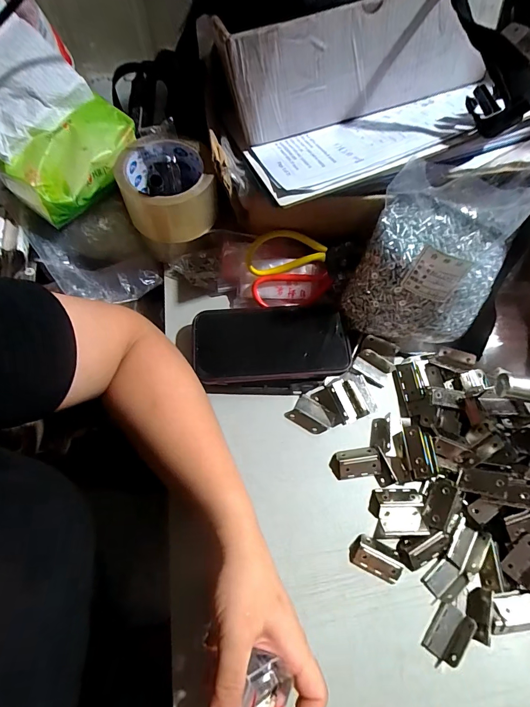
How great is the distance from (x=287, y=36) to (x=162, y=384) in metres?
0.297

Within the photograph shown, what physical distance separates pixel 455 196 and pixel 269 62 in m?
0.205

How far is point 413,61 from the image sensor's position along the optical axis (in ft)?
1.103

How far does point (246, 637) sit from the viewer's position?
0.238 meters

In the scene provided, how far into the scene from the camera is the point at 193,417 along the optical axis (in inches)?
12.28

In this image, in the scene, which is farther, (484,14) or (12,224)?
(12,224)

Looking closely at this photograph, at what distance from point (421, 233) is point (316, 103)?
0.516 ft

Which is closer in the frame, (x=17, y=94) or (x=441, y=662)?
(x=441, y=662)

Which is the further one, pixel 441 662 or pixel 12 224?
pixel 12 224

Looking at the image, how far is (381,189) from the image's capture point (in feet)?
1.135

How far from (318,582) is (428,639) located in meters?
0.100

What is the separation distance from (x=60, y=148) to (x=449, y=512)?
507 mm

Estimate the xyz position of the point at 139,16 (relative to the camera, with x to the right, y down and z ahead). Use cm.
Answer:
(-13.3, -35.8, 39.2)

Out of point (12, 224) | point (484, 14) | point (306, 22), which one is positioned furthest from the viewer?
point (12, 224)

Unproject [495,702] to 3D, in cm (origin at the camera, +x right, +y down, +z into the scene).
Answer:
(18.6, 28.3, 29.9)

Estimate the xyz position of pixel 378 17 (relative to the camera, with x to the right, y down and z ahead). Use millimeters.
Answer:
(93, -276, 303)

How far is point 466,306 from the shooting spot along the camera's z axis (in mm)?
353

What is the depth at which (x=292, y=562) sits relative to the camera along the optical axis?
33.1 centimetres

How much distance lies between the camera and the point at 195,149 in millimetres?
372

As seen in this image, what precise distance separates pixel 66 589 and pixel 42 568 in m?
0.039

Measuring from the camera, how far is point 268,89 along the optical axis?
1.093 ft

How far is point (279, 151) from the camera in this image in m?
0.358

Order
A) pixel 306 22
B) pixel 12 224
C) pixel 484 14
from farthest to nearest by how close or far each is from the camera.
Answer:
pixel 12 224, pixel 484 14, pixel 306 22
